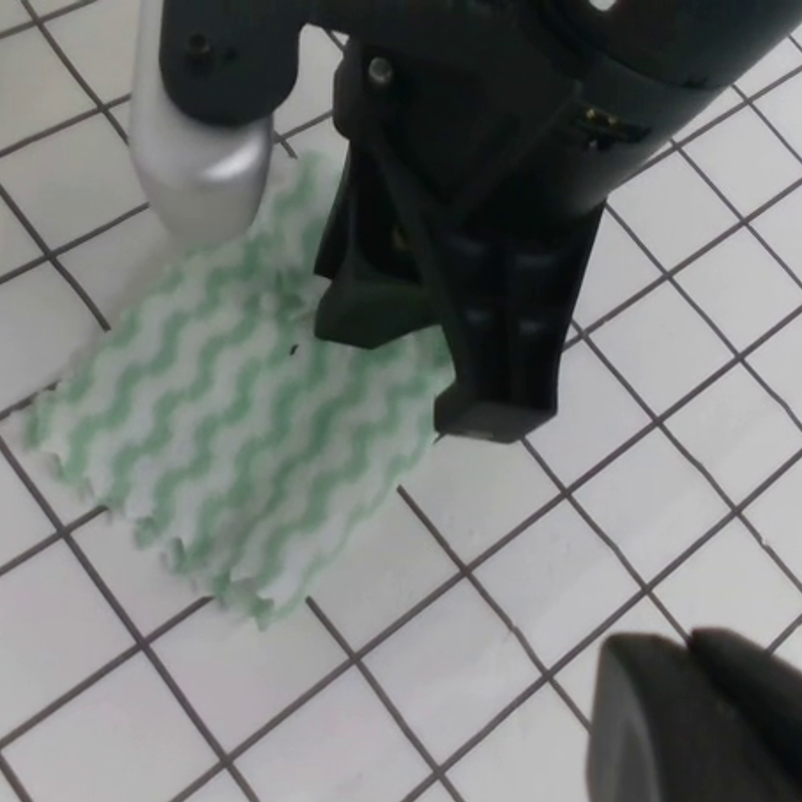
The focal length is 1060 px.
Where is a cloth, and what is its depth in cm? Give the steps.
Position in the image: (244, 440)
Opposite edges: (159, 281), (382, 502)
Size in the image = sqrt((382 - 159)^2 + (502 - 281)^2) = 314 px
Actual size ≈ 10.1 cm
Distance from the camera = focal length * actual size / size in the image = 1060 * 10.1 / 314 = 34.1 cm
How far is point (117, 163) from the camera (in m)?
0.362
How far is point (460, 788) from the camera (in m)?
0.306
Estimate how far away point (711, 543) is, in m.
0.356
